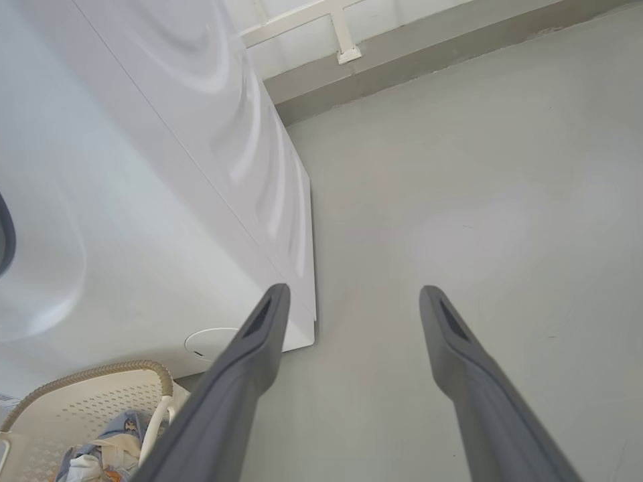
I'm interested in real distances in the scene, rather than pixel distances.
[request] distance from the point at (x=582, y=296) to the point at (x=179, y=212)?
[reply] 45.5 cm.
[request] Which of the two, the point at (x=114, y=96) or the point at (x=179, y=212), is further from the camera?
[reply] The point at (x=179, y=212).
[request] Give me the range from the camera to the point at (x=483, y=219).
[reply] 50.0 cm.
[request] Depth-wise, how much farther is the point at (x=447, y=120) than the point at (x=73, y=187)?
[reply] 43.3 cm.
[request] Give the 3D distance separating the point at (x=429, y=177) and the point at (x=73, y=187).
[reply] 52.5 cm.
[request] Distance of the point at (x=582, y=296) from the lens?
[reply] 37.8 cm.
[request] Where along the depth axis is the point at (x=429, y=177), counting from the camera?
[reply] 60.1 cm.
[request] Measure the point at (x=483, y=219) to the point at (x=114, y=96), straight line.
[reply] 48.3 cm.
